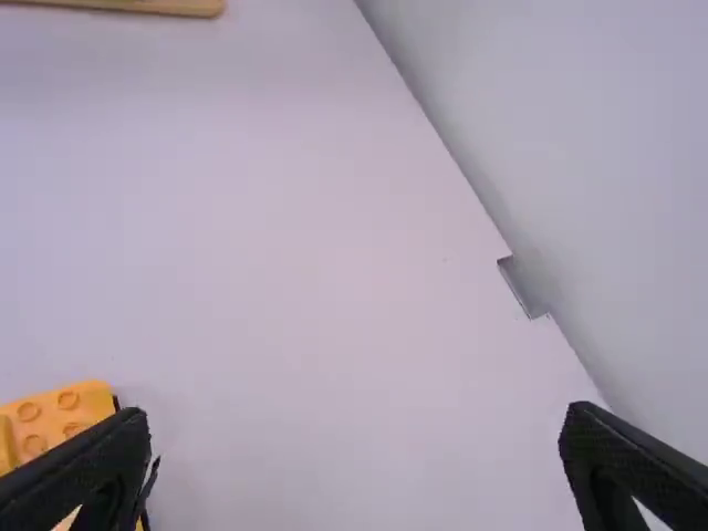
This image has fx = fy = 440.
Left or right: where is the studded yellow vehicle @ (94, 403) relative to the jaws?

left

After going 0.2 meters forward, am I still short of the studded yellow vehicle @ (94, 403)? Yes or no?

no

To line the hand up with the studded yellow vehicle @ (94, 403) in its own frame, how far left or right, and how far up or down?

0.130 meters left; 0.079 meters down

